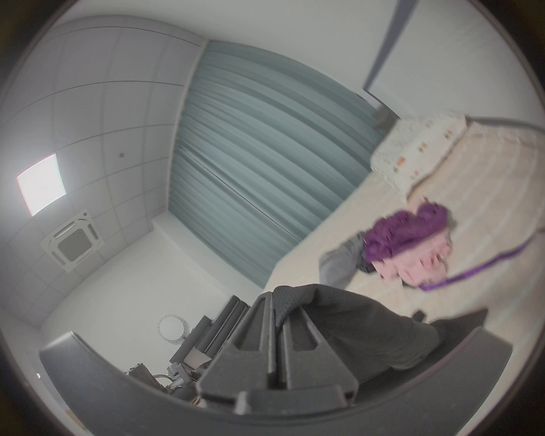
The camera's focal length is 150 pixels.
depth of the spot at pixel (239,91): 52.4 in
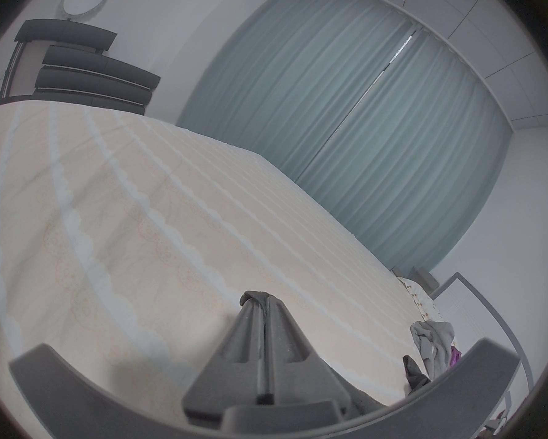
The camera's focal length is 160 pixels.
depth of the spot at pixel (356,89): 41.6 in
